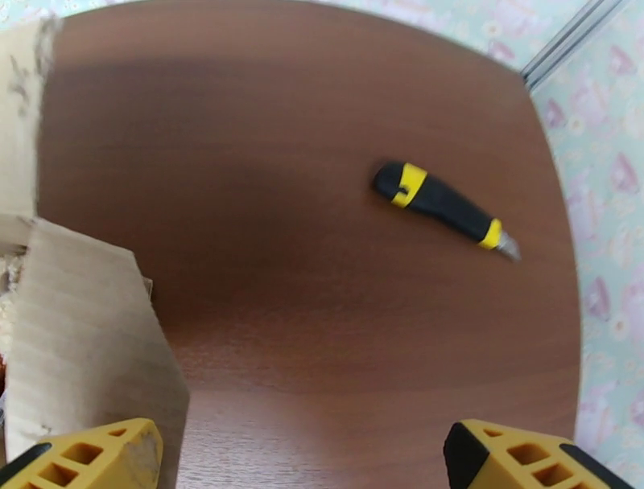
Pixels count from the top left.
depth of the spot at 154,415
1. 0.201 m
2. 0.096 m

2

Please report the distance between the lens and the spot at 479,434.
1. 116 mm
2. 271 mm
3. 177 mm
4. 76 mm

4

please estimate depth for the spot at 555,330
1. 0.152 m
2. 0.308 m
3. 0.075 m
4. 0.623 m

2

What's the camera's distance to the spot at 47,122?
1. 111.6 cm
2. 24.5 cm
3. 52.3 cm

2

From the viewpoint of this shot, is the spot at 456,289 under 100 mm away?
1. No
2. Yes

1

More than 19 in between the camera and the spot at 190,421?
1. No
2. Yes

1

